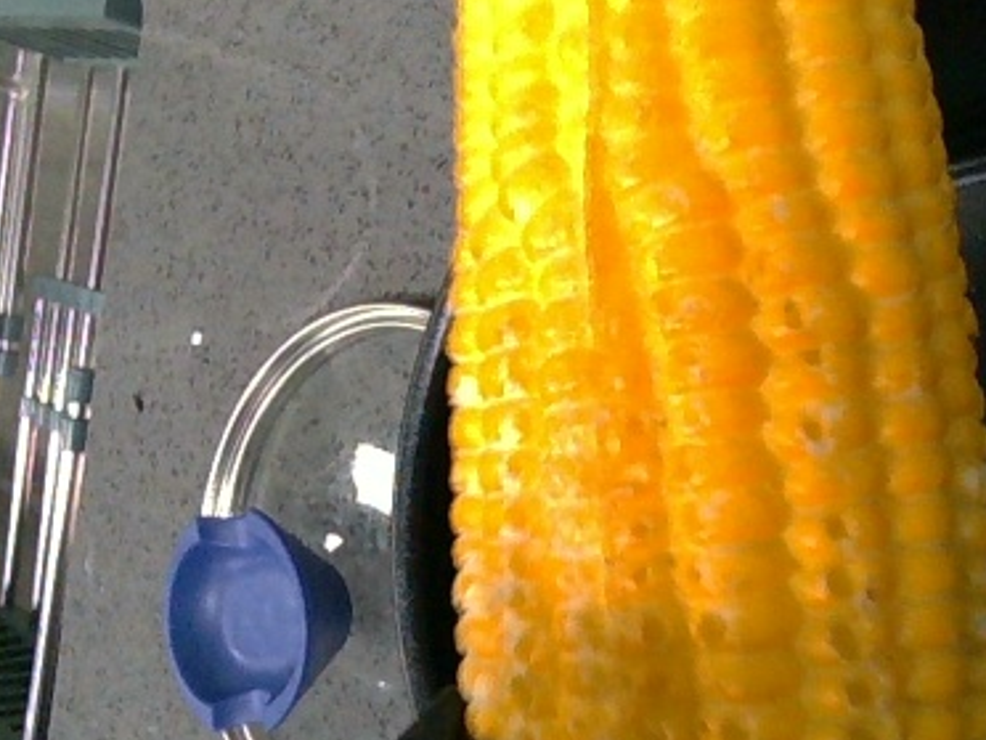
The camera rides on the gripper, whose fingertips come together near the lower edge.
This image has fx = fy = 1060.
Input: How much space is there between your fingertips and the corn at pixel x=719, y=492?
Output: It measures 1.2 in.
